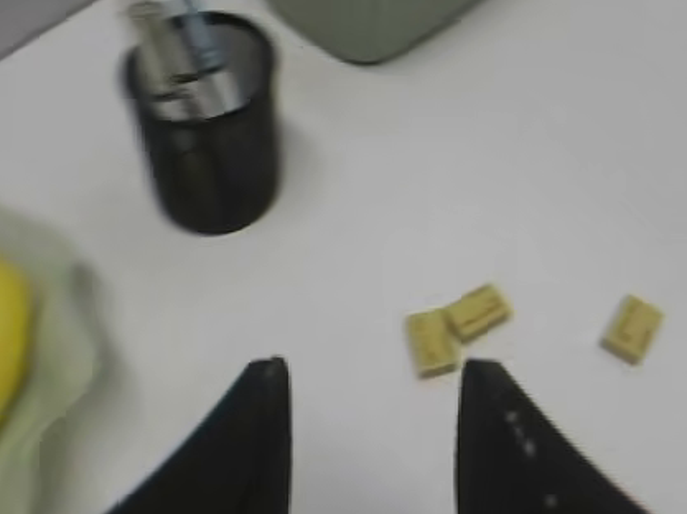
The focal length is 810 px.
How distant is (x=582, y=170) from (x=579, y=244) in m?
0.056

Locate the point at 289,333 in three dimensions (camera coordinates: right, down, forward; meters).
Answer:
(-0.029, 0.041, 0.444)

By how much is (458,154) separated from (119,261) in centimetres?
21.7

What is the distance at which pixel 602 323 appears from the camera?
1.459ft

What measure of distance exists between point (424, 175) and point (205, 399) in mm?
189

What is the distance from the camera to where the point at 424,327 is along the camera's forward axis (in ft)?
1.421

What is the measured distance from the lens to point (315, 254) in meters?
0.471

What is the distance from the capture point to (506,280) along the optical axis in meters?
0.460

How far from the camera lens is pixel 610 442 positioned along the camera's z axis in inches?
16.14

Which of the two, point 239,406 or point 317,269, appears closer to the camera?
point 239,406

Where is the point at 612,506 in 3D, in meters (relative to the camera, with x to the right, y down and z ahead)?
(0.026, 0.024, 0.081)

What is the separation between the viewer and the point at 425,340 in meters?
0.430

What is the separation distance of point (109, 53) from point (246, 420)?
0.512 metres

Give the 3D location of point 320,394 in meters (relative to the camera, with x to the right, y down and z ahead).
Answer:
(-0.012, 0.071, 0.425)

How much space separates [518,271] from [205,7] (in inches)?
12.11

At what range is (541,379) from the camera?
0.428 metres

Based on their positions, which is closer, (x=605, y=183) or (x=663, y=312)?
(x=663, y=312)

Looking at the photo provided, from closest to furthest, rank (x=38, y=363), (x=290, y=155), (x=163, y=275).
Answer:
1. (x=38, y=363)
2. (x=163, y=275)
3. (x=290, y=155)

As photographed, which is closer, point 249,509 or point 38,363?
point 249,509

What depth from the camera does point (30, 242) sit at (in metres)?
0.424

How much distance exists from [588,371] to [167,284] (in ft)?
0.771

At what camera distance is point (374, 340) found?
1.447 feet

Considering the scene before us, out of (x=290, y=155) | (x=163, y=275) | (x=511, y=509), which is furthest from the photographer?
(x=290, y=155)
